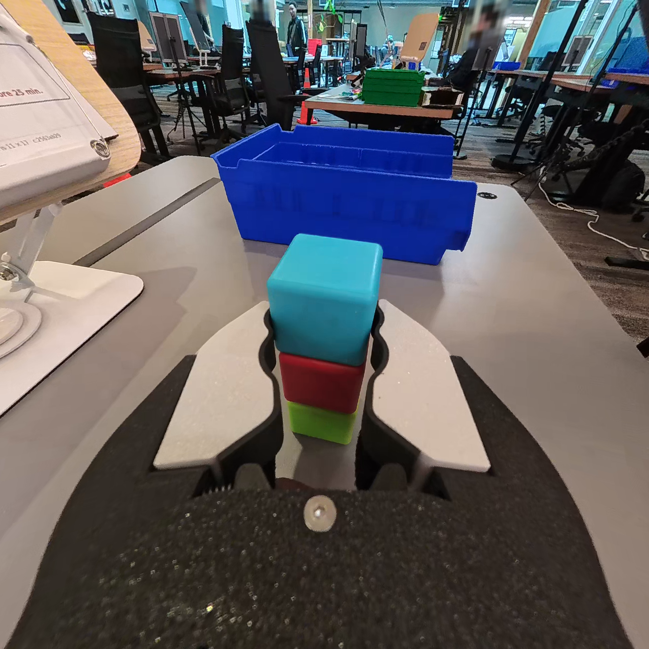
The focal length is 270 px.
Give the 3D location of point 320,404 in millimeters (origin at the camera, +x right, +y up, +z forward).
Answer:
(-2, -44, 149)

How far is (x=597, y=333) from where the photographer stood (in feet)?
0.856

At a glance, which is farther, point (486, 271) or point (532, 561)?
point (486, 271)

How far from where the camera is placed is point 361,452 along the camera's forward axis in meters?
0.179

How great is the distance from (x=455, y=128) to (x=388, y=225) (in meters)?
5.354

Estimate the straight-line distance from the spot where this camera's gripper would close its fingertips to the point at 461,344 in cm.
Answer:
16.6

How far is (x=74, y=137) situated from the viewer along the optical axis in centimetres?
19.9

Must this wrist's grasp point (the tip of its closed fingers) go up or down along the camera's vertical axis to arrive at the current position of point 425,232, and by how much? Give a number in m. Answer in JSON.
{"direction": "up", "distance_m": 0.095}

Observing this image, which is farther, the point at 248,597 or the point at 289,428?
the point at 289,428

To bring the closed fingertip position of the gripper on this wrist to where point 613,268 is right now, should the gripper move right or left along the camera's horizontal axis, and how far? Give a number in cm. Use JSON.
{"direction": "right", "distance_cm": 179.7}

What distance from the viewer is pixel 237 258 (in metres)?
0.343

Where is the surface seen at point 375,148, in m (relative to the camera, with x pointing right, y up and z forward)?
(0.082, 0.282, 0.437)

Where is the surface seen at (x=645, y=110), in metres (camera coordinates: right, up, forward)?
(2.325, 1.550, 1.970)

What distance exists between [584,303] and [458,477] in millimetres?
349

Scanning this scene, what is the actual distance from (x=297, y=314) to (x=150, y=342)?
0.197 meters

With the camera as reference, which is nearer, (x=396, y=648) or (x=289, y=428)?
(x=396, y=648)

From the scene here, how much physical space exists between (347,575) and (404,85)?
178.0cm

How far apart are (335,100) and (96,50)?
68.59 inches

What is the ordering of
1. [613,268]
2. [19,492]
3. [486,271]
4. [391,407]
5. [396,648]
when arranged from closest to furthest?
[396,648] → [391,407] → [19,492] → [486,271] → [613,268]

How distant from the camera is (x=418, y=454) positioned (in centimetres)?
6.2

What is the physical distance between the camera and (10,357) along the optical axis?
0.221 m

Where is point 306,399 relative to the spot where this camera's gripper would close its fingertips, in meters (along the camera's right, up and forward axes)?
(-0.009, -0.050, 0.005)

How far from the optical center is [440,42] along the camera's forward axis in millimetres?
4449

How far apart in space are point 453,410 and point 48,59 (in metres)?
0.346

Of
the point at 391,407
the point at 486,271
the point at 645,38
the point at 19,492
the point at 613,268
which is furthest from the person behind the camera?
the point at 613,268

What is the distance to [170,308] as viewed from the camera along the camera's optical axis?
0.901ft

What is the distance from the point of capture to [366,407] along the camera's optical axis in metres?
0.073
